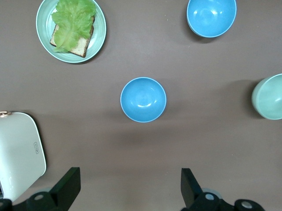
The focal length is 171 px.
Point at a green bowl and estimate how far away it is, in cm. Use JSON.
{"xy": [268, 97], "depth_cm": 53.9}
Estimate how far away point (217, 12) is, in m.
0.491
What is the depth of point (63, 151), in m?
0.582
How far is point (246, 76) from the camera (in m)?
0.540
